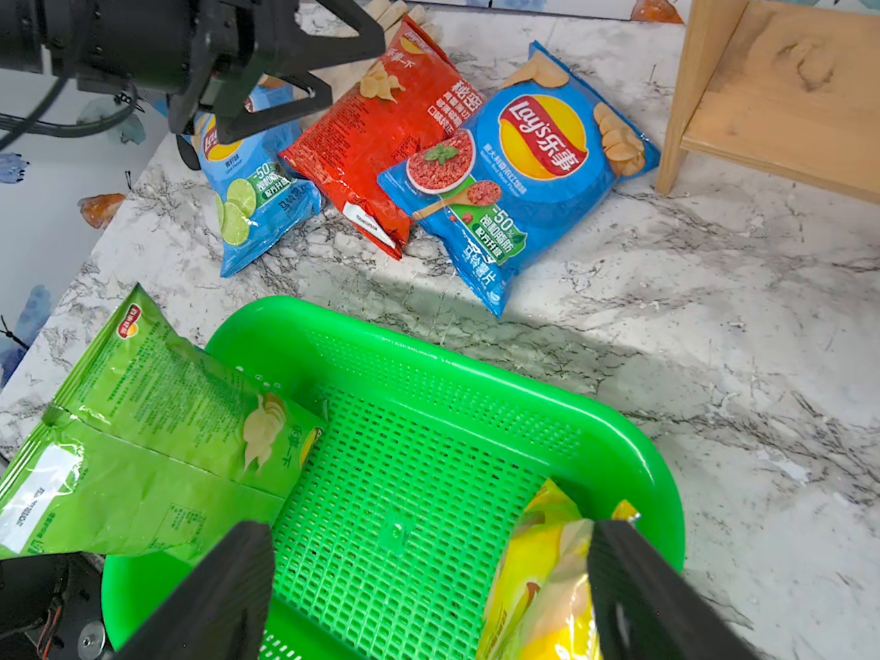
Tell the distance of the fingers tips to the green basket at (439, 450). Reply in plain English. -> Straight-line range from the fingertips to the green basket at (439, 450): 32.1 cm.
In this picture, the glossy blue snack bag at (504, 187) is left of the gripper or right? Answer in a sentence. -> Measured against the claw, the glossy blue snack bag at (504, 187) lies right.
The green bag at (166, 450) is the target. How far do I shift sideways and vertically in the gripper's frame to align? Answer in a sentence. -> It's 17.0 cm to the left and 14.3 cm down in the gripper's frame.
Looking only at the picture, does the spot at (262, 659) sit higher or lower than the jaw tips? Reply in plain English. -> In the picture, the spot at (262, 659) appears lower than the jaw tips.
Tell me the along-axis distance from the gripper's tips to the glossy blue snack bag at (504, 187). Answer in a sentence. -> The forward offset of the glossy blue snack bag at (504, 187) from the gripper's fingertips along the gripper's pointing direction is 33.8 cm.
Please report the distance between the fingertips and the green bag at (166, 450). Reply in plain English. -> Straight-line range from the fingertips to the green bag at (166, 450): 28.0 cm.
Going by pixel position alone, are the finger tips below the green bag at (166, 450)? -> Yes.
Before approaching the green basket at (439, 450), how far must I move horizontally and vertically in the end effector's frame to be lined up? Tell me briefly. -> You'd move 1.7 cm to the right and 21.2 cm down.
